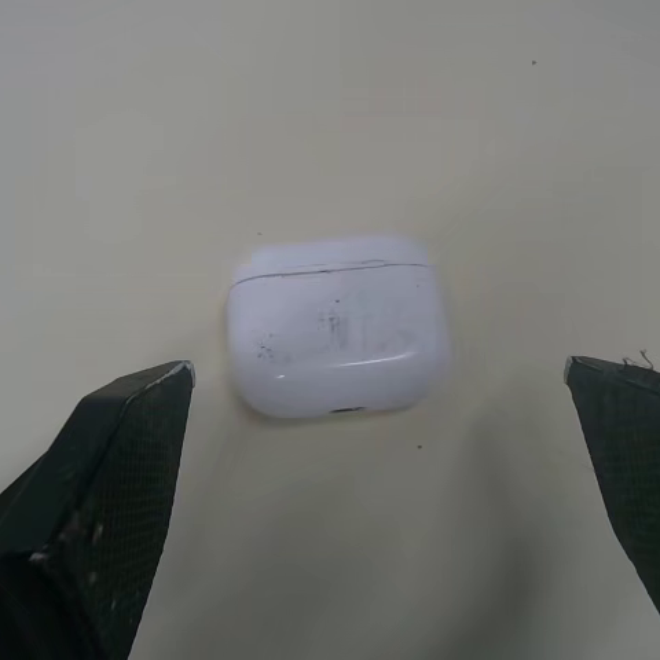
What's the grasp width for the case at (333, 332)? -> 44 mm
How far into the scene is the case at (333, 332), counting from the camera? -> 106 mm
